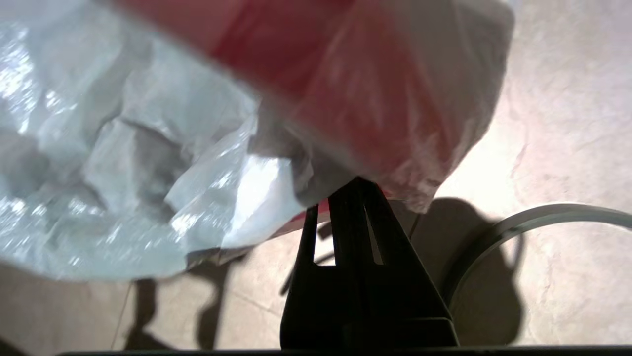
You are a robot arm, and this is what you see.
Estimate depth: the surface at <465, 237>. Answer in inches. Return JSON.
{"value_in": 13.1}
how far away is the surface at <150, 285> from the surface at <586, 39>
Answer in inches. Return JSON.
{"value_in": 22.3}
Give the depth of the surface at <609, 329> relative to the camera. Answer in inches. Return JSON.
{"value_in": 12.3}
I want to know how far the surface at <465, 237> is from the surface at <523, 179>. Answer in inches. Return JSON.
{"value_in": 3.2}
